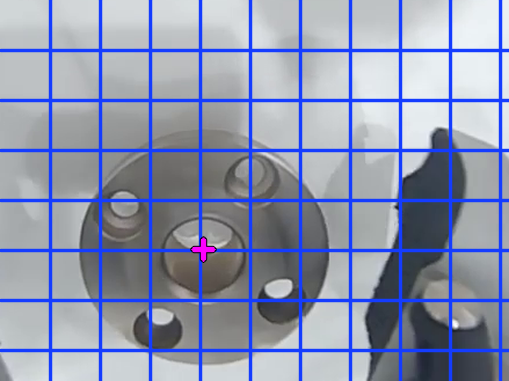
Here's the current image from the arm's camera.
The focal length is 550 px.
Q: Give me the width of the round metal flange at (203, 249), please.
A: 5.1 centimetres.
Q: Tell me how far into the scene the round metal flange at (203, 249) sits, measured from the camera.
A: 12.1 centimetres.
